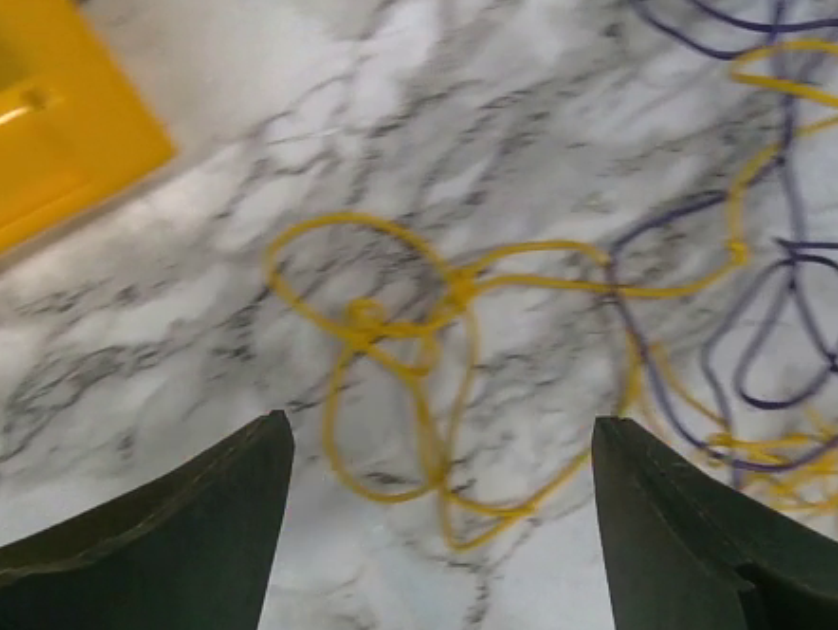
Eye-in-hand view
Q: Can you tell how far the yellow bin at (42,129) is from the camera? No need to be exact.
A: about 123 mm
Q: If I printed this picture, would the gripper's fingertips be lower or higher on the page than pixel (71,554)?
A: higher
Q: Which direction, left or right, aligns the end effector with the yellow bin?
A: left
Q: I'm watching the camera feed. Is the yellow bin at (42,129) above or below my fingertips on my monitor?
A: above
